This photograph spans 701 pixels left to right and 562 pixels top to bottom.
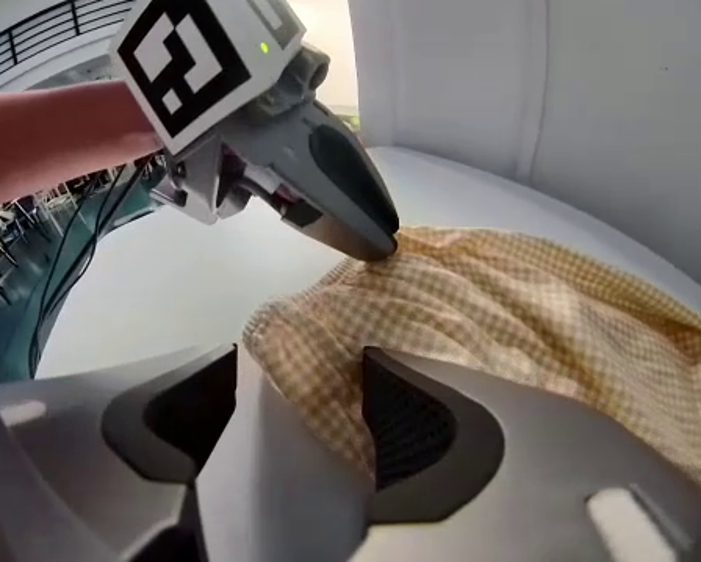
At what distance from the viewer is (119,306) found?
0.157 meters

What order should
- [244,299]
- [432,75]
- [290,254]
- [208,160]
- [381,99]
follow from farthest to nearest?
[381,99], [432,75], [290,254], [244,299], [208,160]

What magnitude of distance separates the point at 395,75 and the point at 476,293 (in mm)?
481

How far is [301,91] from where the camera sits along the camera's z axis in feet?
0.332

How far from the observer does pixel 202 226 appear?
0.250 m

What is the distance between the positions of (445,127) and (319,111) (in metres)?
0.359

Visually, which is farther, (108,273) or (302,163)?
(108,273)

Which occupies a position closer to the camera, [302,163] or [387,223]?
[302,163]

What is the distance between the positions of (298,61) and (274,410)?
0.182 m

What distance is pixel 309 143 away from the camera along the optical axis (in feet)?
0.388

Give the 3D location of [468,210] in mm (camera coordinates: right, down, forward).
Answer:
(139, -76, 262)

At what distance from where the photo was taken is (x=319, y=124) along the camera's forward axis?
131 millimetres

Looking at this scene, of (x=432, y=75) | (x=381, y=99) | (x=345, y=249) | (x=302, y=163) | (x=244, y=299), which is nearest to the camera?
(x=302, y=163)

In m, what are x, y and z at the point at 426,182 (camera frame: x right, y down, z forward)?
(0.113, -0.136, 0.323)

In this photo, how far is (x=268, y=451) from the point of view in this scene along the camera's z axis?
97mm

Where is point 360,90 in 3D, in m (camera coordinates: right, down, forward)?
(0.043, -0.431, 0.443)

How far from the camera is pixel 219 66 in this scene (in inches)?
2.06

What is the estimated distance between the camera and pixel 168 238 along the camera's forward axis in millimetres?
231

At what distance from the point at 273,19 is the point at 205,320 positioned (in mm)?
188

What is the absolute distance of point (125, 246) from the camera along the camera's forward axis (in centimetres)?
22.0

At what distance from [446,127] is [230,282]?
0.448m

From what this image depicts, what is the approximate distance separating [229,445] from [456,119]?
1.683ft

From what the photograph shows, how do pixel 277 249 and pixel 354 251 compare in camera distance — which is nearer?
pixel 354 251
